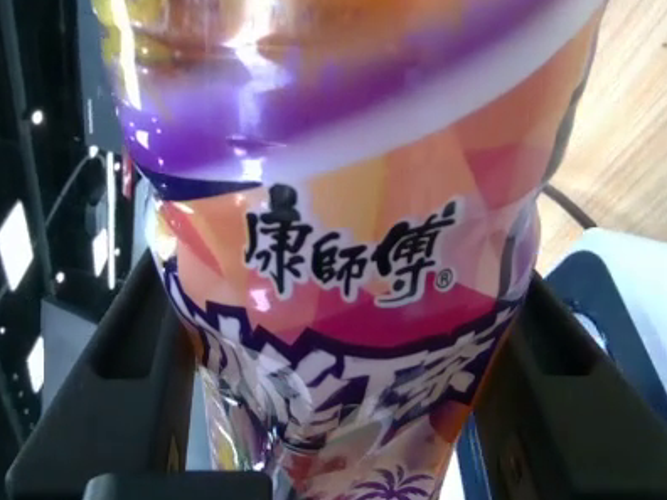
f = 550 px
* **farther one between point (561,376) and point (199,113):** point (561,376)
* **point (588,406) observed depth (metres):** 0.080
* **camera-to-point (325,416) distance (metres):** 0.083
